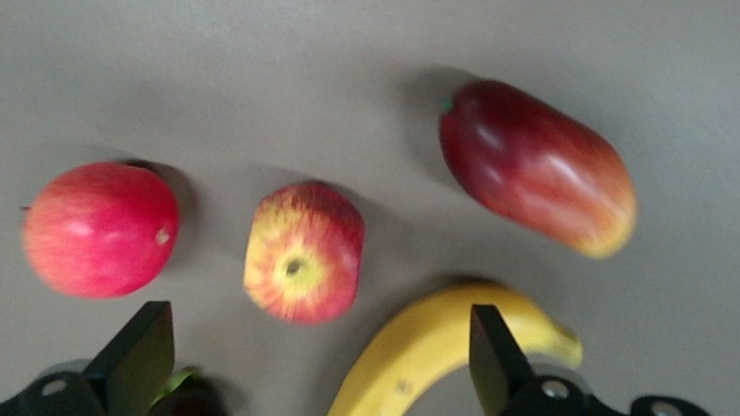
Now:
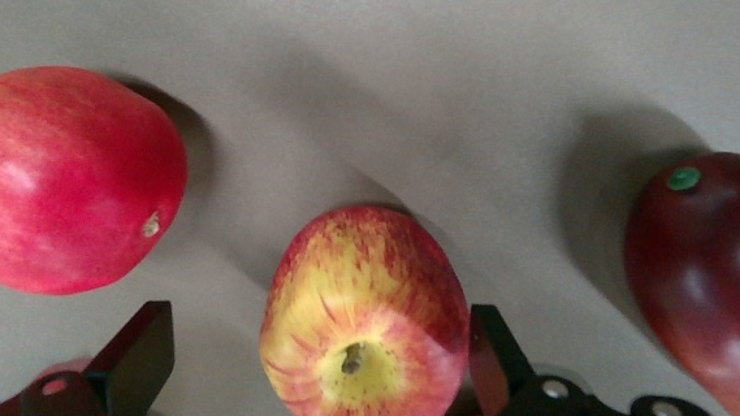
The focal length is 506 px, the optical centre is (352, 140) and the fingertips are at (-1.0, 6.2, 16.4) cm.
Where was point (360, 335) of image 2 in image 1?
[288, 250]
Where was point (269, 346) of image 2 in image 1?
[244, 278]
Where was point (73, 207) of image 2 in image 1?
[113, 236]
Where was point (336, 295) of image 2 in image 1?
[267, 233]
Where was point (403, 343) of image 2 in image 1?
[315, 246]
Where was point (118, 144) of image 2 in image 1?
[130, 195]
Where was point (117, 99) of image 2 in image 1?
[123, 172]
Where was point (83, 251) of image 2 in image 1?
[127, 261]
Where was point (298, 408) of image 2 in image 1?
[274, 308]
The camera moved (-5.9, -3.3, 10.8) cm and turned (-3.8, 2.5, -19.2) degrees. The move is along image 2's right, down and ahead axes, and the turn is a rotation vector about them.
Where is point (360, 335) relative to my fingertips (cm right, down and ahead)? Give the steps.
Same point in image 1: (288, 250)
Lens distortion: small
With the camera's turn undone = (288, 250) rotated by (3.8, -2.5, 19.2) degrees = (240, 186)
Disparity in y = 186 - 335 = -149 px
Pixels from centre = 186 - 140 = 46 px
Depth = (focal length · move down - pixels from centre · move ahead) / disparity = (506 · (-3.3) - 46 · 10.8) / (-149) = (-1669.8 - 496.8) / (-149) = -2166.6 / (-149) = 14.5 cm
Right of the camera = (x - centre x) · depth / focal length = (360 - 352) · 14.5 / 506 = 0.2 cm
Down from the camera = (y - centre y) · depth / focal length = (335 - 140) · 14.5 / 506 = 5.6 cm
From the fingertips = (right, down, depth) - fingertips = (0.2, 5.6, 14.5) - (-1.0, 6.2, 16.4) = (1.2, -0.6, -1.9) cm
Would closing now pinch that exact spot? yes
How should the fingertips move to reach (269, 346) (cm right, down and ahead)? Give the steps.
Same point in image 1: (244, 278)
Lens distortion: small
With the camera's turn undone = (244, 278) rotated by (3.8, -2.5, 19.2) degrees = (189, 198)
Disparity in y = 198 - 346 = -148 px
Pixels from centre = 198 - 140 = 58 px
Depth = (focal length · move down - pixels from centre · move ahead) / disparity = (506 · (-3.3) - 58 · 10.8) / (-148) = (-1669.8 - 626.4) / (-148) = -2296.2 / (-148) = 15.5 cm
Right of the camera = (x - centre x) · depth / focal length = (269 - 352) · 15.5 / 506 = -2.5 cm
Down from the camera = (y - centre y) · depth / focal length = (346 - 140) · 15.5 / 506 = 6.3 cm
From the fingertips = (right, down, depth) - fingertips = (-2.5, 6.3, 15.5) - (-1.0, 6.2, 16.4) = (-1.5, 0.1, -0.9) cm
Would closing now pinch that exact spot? yes
